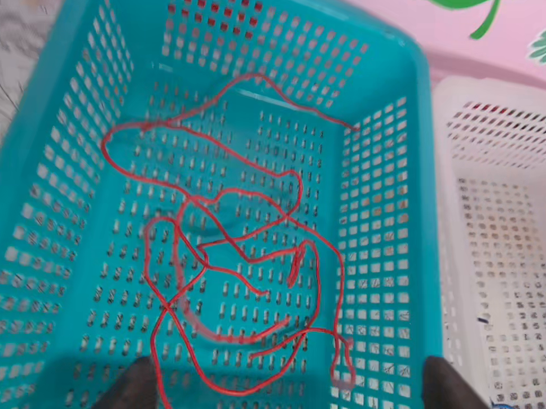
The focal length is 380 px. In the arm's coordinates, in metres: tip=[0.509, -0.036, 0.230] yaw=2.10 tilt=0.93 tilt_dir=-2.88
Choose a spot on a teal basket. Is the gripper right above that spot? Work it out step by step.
Teal basket: pixel (178, 16)
Where the gripper would land: (190, 355)
Error right in the image ≈ -0.040 m
Error up in the image ≈ 0.231 m
Image right, in the arm's axes = (cos(yaw), sin(yaw)) = (cos(2.10), sin(2.10)) = (-0.505, 0.863)
Image up, in the arm's axes = (-sin(yaw), cos(yaw)) = (-0.863, -0.505)
Move = error right × image right + error up × image up = -0.040 × (-0.505, 0.863) + 0.231 × (-0.863, -0.505) = (-0.179, -0.151) m
Goal = tip + move = (0.509, -0.036) + (-0.179, -0.151) = (0.330, -0.187) m
Distance to move = √((-0.179)² + (-0.151)²) = 0.234 m
Lined up (within 0.02 m)? 0.234 ≥ 0.02, so no
